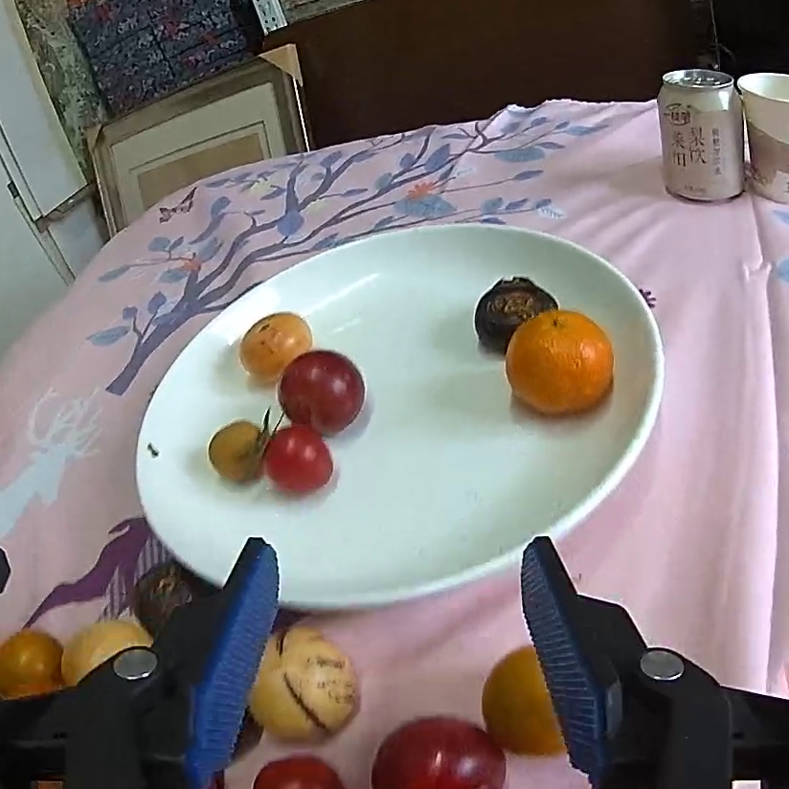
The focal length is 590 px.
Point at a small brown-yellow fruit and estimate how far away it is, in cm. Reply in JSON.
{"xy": [236, 450], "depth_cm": 27.1}
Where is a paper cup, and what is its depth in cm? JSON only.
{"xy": [787, 148], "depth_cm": 31.7}
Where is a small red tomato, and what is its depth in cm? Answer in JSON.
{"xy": [296, 457], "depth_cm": 25.7}
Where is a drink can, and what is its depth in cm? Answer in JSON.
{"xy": [701, 148], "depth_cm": 34.9}
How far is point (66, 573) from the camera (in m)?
0.278
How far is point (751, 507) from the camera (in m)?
0.202
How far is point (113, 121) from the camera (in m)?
1.315
